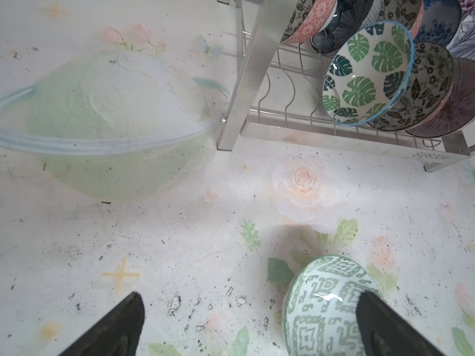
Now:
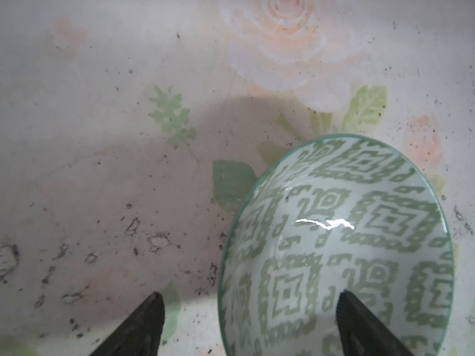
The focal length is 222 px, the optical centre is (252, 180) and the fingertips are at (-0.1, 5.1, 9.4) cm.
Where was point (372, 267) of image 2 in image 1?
[352, 326]
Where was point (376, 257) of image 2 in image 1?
[354, 320]
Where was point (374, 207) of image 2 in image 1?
[351, 290]
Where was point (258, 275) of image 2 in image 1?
[292, 324]
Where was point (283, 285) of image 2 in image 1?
[304, 333]
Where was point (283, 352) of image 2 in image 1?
out of view
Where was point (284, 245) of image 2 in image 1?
[304, 309]
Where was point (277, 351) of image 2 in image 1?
out of view
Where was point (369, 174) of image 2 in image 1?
[346, 272]
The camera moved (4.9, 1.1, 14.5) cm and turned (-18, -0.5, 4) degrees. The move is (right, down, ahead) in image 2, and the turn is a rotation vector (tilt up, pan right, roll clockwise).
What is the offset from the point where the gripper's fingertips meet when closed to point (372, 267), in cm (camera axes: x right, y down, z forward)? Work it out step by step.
Match in image 1: (352, 326)
Lens distortion: small, but non-square pixels can throw off triangulation
Depth ≈ 13.8 cm
Right of the camera ≈ 7.5 cm
Down from the camera ≈ 5.0 cm
Offset = (right, down, depth) - fingertips = (7.5, 5.0, 13.8) - (-0.1, 5.1, 9.4) = (7.6, -0.1, 4.4) cm
Is that point where the fingertips would close? no
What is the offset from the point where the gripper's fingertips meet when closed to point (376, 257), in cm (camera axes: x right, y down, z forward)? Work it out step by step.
Match in image 1: (354, 320)
Lens distortion: small, but non-square pixels can throw off triangulation
Depth ≈ 13.7 cm
Right of the camera ≈ 7.7 cm
Down from the camera ≈ 4.5 cm
Offset = (right, down, depth) - fingertips = (7.7, 4.5, 13.7) - (-0.1, 5.1, 9.4) = (7.8, -0.6, 4.3) cm
Is that point where the fingertips would close? no
